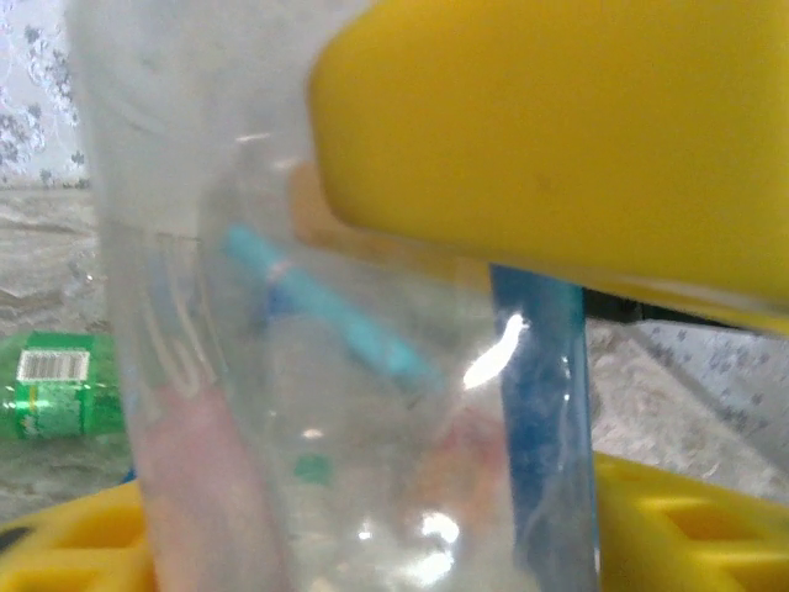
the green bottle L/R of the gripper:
left
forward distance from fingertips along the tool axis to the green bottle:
14cm
